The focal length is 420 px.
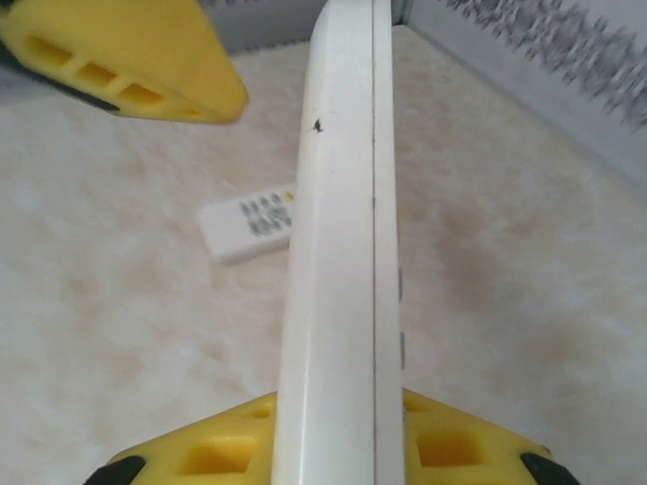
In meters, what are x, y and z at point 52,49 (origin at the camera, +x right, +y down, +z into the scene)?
(-0.067, -0.048, 0.105)

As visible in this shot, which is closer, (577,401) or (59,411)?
(59,411)

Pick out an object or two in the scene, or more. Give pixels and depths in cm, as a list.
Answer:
- long white remote control [342,204]: 6.8 cm

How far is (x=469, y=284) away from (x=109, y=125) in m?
0.375

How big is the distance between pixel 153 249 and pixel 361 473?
1.033 ft

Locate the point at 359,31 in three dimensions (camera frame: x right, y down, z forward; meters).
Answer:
(0.007, -0.041, 0.083)

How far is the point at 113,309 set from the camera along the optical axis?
0.296 meters

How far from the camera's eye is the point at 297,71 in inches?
20.67

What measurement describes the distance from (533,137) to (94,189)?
1.524ft

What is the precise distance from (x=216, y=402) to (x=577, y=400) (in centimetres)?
24.5

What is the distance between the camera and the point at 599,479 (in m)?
0.256

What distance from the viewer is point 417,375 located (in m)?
0.288

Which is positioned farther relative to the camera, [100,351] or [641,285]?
[641,285]

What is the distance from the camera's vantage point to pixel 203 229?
332 millimetres

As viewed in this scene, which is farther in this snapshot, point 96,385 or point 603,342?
point 603,342

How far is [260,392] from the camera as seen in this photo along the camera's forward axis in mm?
270

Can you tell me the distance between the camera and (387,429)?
0.175 feet

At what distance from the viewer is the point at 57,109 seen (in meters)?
0.431
